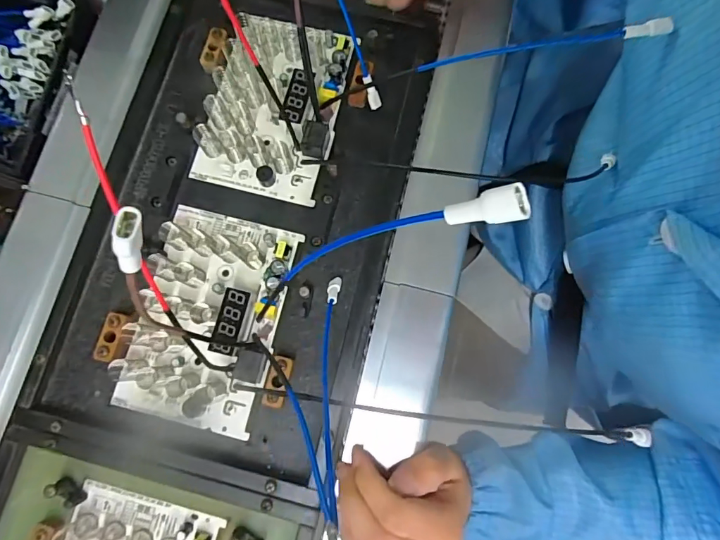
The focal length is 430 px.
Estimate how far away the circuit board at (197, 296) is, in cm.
27.3
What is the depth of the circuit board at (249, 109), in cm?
30.3
